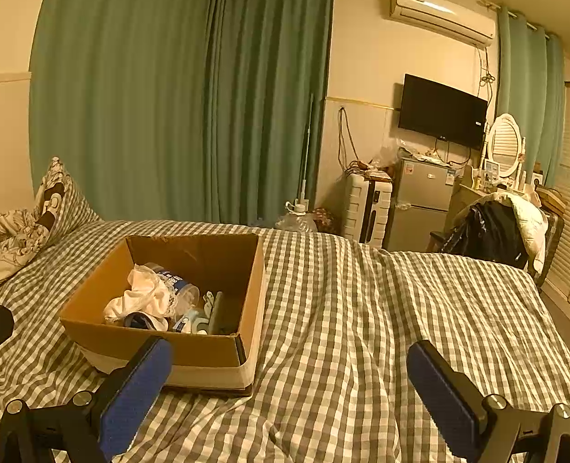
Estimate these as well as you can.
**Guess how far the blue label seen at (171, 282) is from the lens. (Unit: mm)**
359

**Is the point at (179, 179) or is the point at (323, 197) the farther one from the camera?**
point at (323, 197)

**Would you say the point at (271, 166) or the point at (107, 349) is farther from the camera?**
point at (271, 166)

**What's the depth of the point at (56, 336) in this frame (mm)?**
311

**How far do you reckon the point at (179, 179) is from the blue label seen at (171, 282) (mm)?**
1644

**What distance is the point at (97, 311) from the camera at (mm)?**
302

